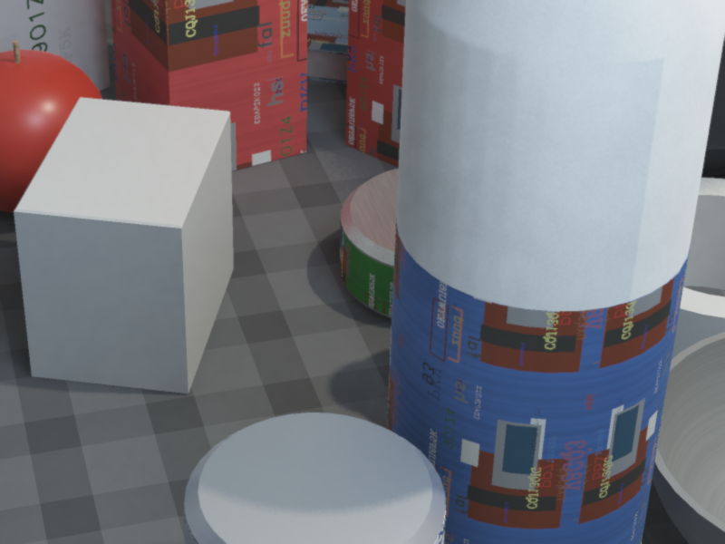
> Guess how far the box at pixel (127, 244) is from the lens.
0.646 m
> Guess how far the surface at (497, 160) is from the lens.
0.451 m
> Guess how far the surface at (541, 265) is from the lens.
0.466 m
